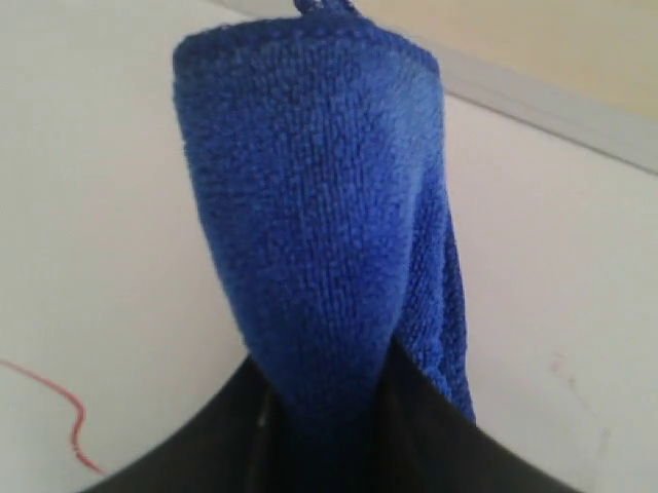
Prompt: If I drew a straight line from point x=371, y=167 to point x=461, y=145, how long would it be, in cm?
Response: around 9 cm

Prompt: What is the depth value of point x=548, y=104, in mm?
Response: around 165 mm

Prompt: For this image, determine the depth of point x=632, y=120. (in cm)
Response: around 16 cm

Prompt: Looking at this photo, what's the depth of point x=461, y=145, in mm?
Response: around 164 mm

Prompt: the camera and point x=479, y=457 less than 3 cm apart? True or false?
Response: false

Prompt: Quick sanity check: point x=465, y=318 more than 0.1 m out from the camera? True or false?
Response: true

